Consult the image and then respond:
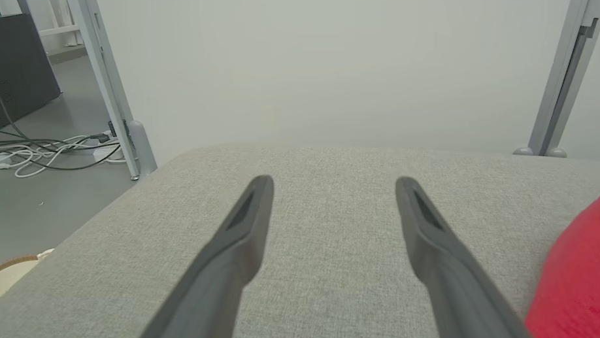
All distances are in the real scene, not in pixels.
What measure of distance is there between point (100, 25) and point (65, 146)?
27.29 inches

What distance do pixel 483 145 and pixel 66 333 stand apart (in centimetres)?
70.8

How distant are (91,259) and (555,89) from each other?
29.62 inches

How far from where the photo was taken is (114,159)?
1.239m

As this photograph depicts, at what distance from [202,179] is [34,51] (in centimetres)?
179.7

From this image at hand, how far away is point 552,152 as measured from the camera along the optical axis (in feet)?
1.975

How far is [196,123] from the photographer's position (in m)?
0.843

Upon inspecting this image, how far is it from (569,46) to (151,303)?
723 millimetres

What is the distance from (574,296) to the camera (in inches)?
6.36

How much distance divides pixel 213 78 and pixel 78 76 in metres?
1.952

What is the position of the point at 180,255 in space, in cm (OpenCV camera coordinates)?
(-9.6, 7.0, 27.5)

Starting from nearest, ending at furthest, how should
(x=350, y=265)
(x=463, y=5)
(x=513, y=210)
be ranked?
(x=350, y=265) → (x=513, y=210) → (x=463, y=5)

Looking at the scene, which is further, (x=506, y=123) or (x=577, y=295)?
(x=506, y=123)

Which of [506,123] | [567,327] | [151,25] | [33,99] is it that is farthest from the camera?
[33,99]

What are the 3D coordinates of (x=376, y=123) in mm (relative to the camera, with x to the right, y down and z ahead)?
(170, -102, 695)

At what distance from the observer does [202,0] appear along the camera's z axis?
67.2 centimetres

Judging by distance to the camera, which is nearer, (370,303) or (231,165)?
(370,303)

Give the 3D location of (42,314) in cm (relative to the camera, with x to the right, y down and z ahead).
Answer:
(-18.3, 10.4, 24.6)

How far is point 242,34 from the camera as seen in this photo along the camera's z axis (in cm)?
68.6

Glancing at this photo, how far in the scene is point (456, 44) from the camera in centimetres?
56.3

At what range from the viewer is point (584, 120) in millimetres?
560

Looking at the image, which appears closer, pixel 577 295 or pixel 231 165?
pixel 577 295

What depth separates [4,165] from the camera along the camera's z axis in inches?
48.97
